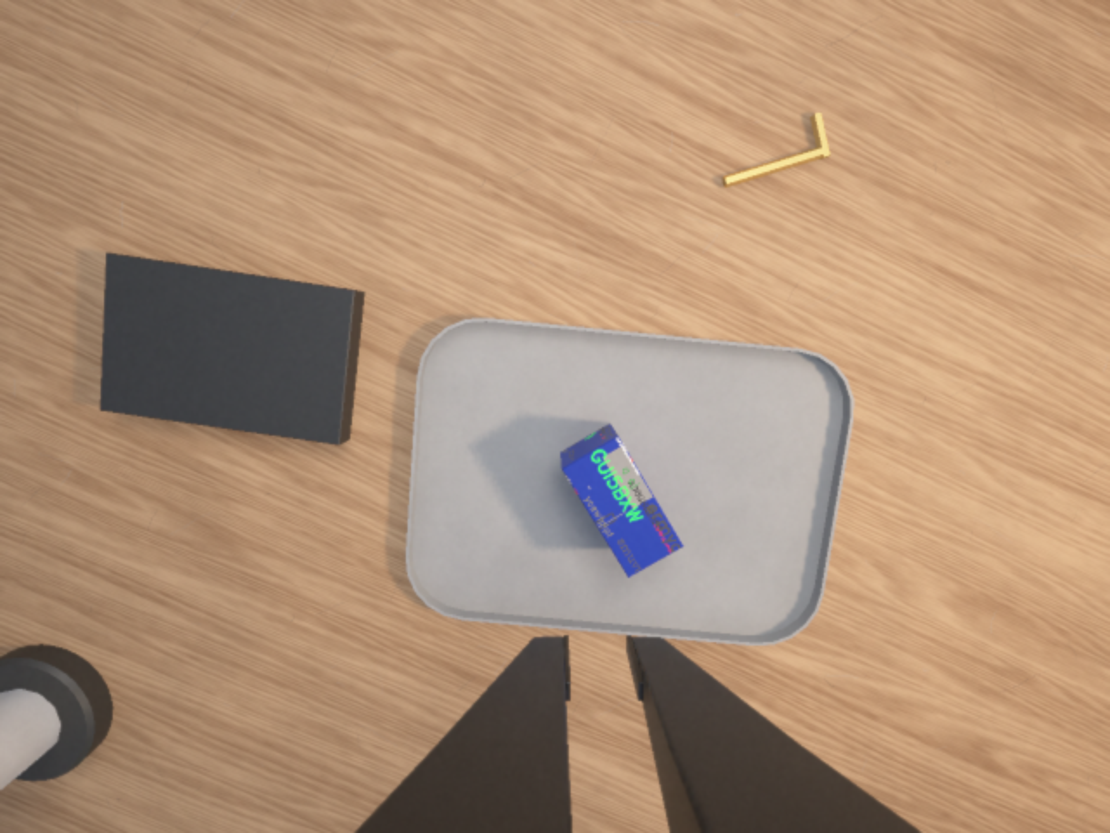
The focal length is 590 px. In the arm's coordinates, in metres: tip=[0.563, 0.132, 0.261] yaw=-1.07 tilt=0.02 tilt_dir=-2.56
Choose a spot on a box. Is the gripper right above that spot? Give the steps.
Box: pixel (620, 500)
Spot straight below the gripper: (567, 439)
Error right in the picture ~ 0.029 m
Error up in the picture ~ -0.027 m
Picture right, in the arm's axes = (cos(yaw), sin(yaw)) = (cos(-1.07), sin(-1.07)) = (0.480, -0.877)
Picture up, in the arm's axes = (-sin(yaw), cos(yaw)) = (0.877, 0.480)
Move = error right * picture right + error up * picture up = 0.029 * (0.480, -0.877) + (-0.027) * (0.877, 0.480) = (-0.010, -0.038) m
New position = tip + move = (0.563, 0.132) + (-0.010, -0.038) = (0.553, 0.094) m
Distance to move = sqrt((-0.010)**2 + (-0.038)**2) = 0.039 m
Lined up (within 0.02 m)? 0.039 >= 0.02, so no
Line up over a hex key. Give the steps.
Hex key: pixel (788, 160)
Spot straight below the gripper: (567, 439)
Error right in the picture ~ 0.131 m
Error up in the picture ~ 0.171 m
Picture right, in the arm's axes = (cos(yaw), sin(yaw)) = (cos(-1.07), sin(-1.07)) = (0.480, -0.877)
Picture up, in the arm's axes = (-sin(yaw), cos(yaw)) = (0.877, 0.480)
Move = error right * picture right + error up * picture up = 0.131 * (0.480, -0.877) + 0.171 * (0.877, 0.480) = (0.213, -0.033) m
New position = tip + move = (0.563, 0.132) + (0.213, -0.033) = (0.776, 0.099) m
Distance to move = sqrt(0.213**2 + (-0.033)**2) = 0.216 m
Lined up before the move (within 0.02 m)? 0.216 >= 0.02, so no
